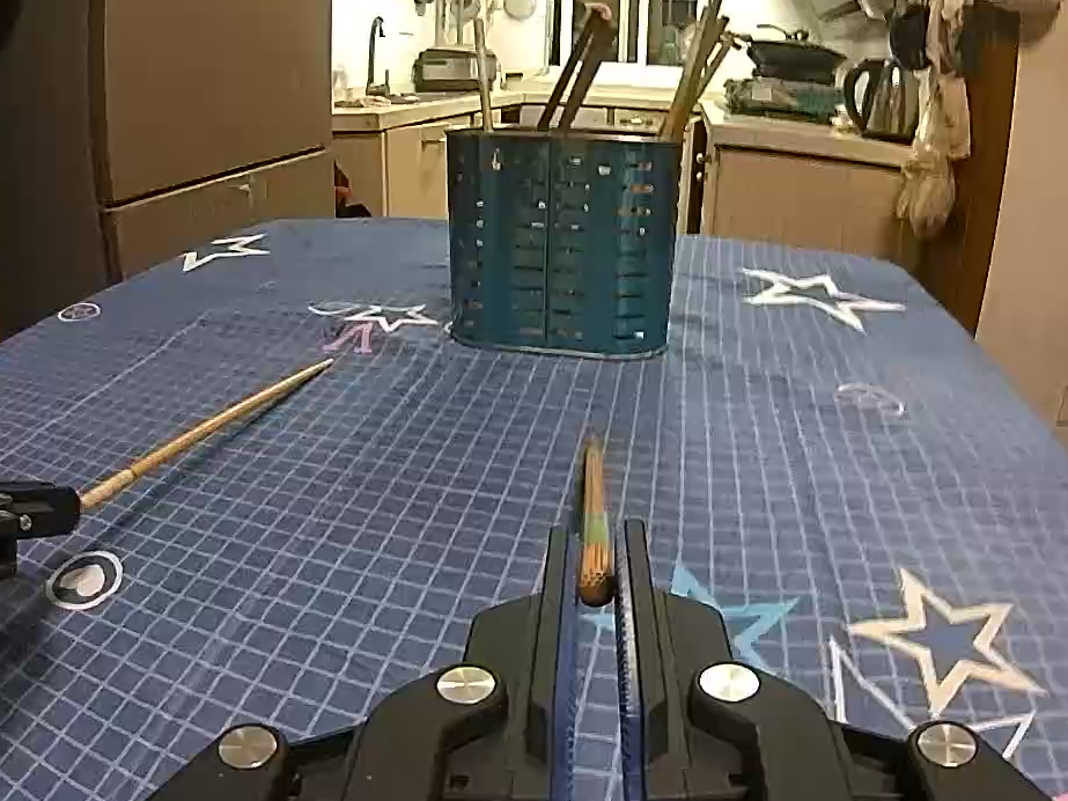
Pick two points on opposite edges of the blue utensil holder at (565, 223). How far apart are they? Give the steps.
True span ~ 14.5 cm
Edges: (450, 235), (673, 249)
Apparent span = sqrt((673 - 450)**2 + (249 - 235)**2) = 223 px
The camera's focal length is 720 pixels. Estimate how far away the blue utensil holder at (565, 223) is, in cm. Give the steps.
Depth = focal length * true span / apparent span = 720 * 14.5 / 223 = 46.8 cm
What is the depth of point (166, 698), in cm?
18.0
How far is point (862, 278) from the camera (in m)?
0.68
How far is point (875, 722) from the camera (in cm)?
19.0
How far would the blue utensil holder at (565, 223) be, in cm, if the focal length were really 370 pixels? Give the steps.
Depth = focal length * true span / apparent span = 370 * 14.5 / 223 = 24.1 cm
